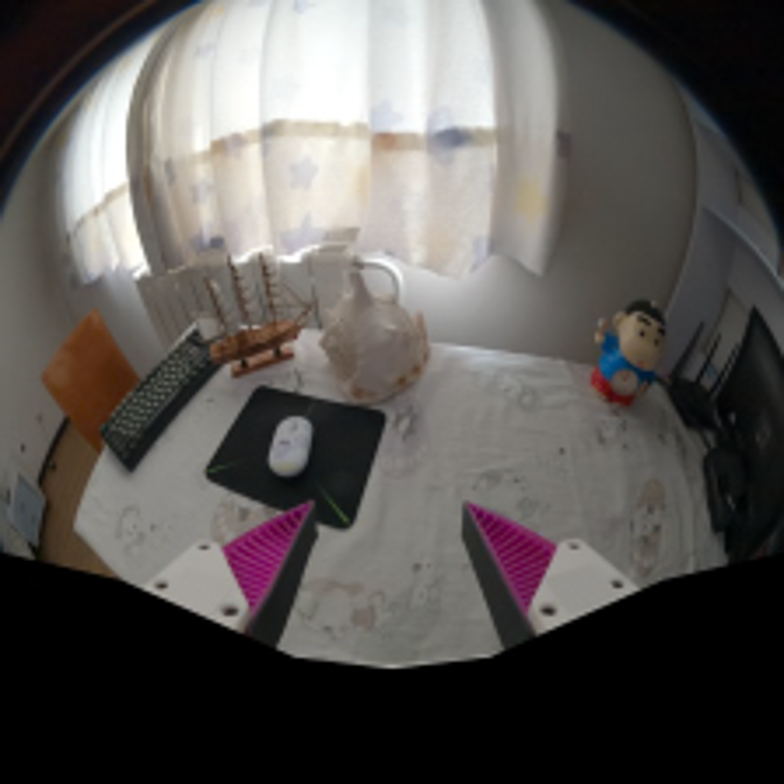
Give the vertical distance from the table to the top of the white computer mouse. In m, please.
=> 0.033 m
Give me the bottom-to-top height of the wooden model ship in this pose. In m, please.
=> 0.181 m
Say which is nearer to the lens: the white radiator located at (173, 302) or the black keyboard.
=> the black keyboard
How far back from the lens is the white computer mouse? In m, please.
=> 0.421 m
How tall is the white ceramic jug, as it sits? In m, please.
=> 0.149 m
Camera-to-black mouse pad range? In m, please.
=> 0.422 m
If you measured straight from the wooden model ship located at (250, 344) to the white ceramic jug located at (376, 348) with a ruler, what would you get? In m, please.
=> 0.236 m
